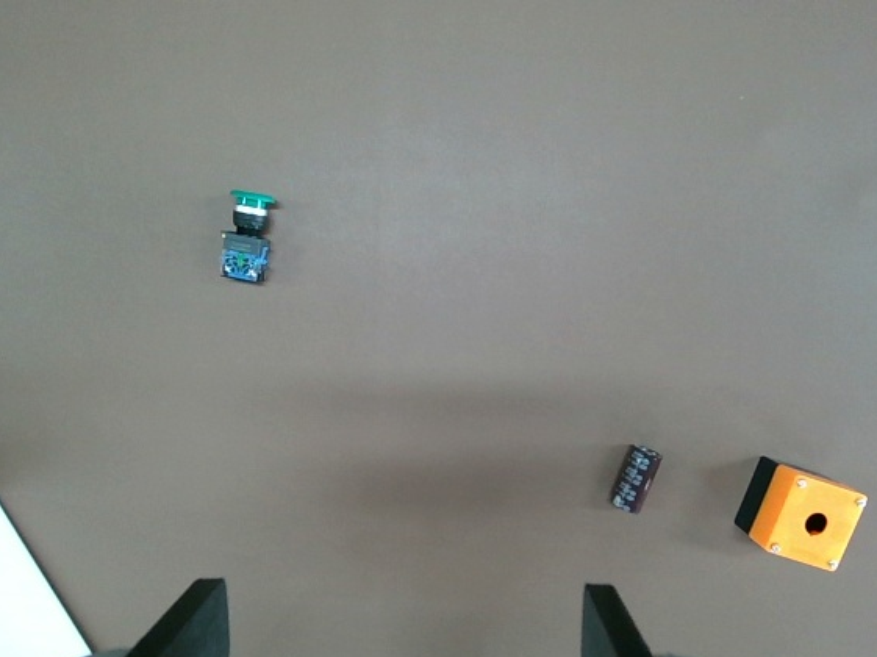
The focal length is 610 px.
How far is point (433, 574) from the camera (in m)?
0.622
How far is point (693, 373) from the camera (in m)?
0.589
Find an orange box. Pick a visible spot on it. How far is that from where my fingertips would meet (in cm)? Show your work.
Where the fingertips would meet: pixel (411, 598), depth ~ 16.4 cm
Orange box: pixel (799, 515), depth ~ 55.2 cm
Ahead = object depth - fingertip depth = 55.2 - 16.4 = 38.8 cm
Right of the fingertips ~ 33.1 cm
Down from the fingertips ~ 6.7 cm
Total distance = sqrt(ahead**2 + right**2 + down**2) = sqrt(38.8**2 + 33.1**2 + 6.7**2) = 51.4 cm
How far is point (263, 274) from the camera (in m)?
0.564
